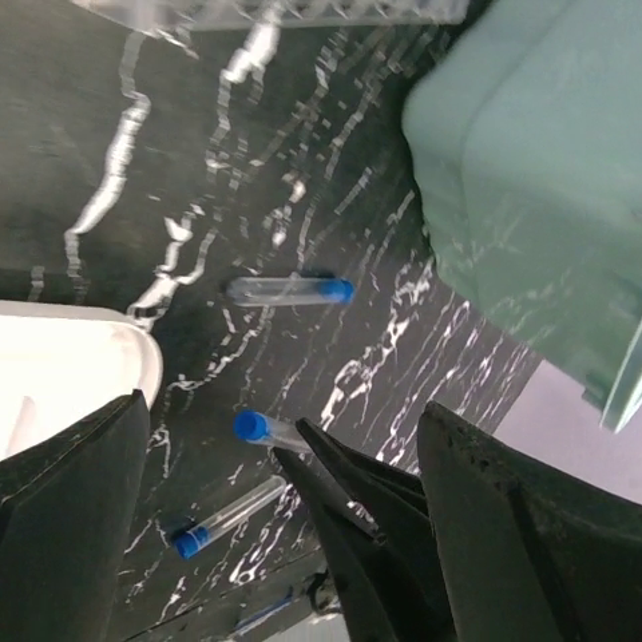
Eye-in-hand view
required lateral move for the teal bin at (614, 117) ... right
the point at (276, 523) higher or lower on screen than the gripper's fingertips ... lower
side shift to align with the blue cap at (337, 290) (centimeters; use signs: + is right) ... 2.9
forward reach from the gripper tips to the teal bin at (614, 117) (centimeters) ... 11.0
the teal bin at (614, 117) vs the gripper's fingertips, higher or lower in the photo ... higher
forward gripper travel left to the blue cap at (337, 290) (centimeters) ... 12.7
